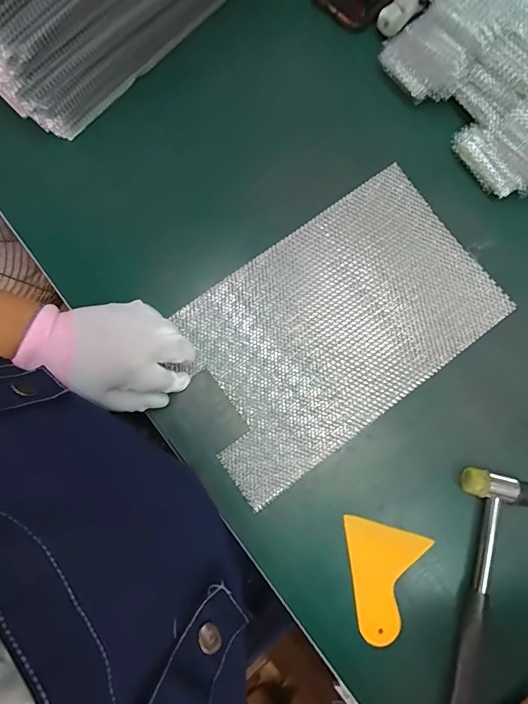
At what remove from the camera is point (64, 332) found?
1.114 ft

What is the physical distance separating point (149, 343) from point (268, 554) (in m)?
0.218

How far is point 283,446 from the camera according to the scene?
401 mm

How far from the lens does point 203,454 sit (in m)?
0.395

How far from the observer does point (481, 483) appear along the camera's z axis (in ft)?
1.238

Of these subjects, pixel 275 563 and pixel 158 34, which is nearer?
pixel 275 563

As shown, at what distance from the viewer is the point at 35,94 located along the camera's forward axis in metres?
0.393

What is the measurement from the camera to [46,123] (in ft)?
1.408

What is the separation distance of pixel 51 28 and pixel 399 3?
382mm

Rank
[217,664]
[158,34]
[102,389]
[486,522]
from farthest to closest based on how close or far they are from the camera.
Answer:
[158,34] → [486,522] → [102,389] → [217,664]

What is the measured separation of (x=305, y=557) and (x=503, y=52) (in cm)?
52.4

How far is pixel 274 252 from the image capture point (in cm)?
42.8

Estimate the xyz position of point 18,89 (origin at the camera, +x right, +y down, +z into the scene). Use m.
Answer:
(-0.224, -0.241, 0.382)

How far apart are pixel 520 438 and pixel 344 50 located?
47.1cm

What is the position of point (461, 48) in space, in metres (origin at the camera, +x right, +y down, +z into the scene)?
(0.196, -0.301, 0.401)

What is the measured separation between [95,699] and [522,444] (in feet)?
1.337

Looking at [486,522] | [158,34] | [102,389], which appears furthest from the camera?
[158,34]

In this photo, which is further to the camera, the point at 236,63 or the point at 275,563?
the point at 236,63

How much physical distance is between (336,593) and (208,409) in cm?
20.5

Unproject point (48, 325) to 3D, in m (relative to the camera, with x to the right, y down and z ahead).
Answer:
(-0.173, -0.021, 0.335)

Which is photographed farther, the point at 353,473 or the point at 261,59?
the point at 261,59

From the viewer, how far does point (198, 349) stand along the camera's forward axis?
0.416 m

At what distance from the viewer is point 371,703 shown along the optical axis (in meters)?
0.353
